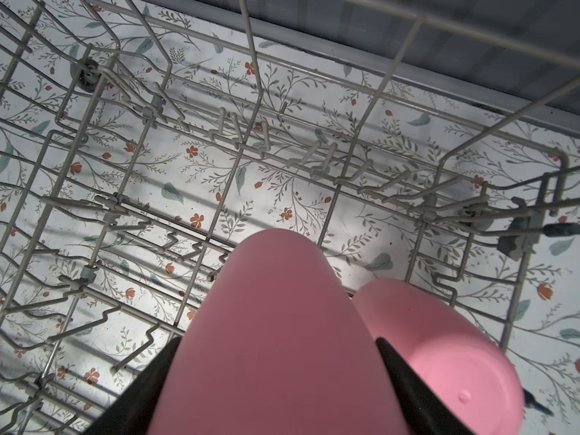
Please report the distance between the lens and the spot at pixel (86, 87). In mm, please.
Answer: 287mm
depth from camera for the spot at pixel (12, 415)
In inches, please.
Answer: 10.3in
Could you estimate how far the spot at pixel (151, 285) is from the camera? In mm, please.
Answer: 281mm
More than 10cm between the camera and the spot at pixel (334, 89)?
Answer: yes
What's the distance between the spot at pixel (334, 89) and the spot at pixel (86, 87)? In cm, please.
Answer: 30.7cm
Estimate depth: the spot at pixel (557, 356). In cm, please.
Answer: 26.9cm
